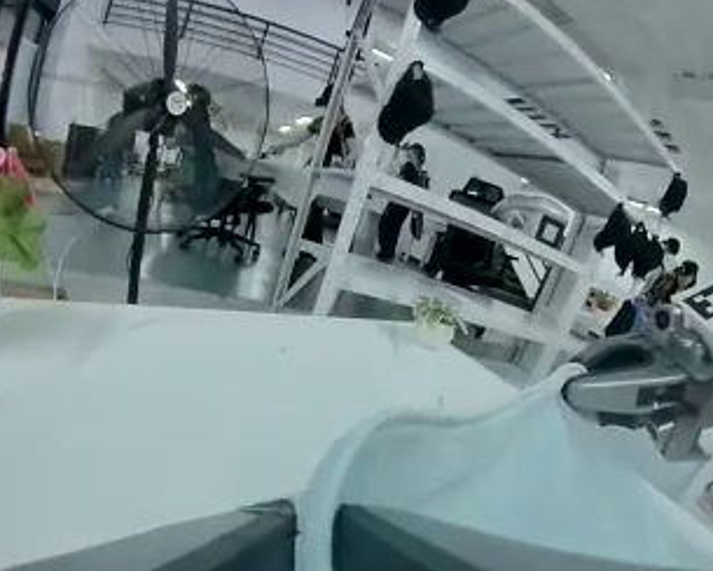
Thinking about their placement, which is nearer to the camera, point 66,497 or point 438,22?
point 66,497

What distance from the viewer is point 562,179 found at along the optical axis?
1797mm

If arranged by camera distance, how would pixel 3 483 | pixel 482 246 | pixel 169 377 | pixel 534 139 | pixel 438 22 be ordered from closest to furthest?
pixel 3 483 → pixel 169 377 → pixel 438 22 → pixel 534 139 → pixel 482 246

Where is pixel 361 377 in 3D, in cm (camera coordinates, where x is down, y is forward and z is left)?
(9.6, 36.1, -0.6)

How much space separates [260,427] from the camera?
0.231 meters

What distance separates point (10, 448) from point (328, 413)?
8.88 inches

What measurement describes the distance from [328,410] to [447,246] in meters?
2.650

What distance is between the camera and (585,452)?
25.7 centimetres

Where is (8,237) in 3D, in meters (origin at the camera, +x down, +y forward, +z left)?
(-0.042, 0.175, 0.232)

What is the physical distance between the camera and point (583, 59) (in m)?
1.314

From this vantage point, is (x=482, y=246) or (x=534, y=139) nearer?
(x=534, y=139)

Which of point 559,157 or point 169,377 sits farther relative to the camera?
point 559,157

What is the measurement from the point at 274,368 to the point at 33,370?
0.662 feet

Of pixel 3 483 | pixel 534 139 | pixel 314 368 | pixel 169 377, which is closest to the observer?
pixel 3 483

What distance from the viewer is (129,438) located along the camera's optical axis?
17.2 centimetres

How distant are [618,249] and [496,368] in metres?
1.102

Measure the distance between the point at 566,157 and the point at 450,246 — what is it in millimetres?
1397

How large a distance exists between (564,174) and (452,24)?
89.3 cm

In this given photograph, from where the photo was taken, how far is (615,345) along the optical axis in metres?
0.300

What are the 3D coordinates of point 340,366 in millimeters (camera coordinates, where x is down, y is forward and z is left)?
(86, 368, 17)

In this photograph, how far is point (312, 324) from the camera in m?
0.462

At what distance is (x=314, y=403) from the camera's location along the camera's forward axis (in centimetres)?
28.4

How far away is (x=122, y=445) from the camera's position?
0.164 m
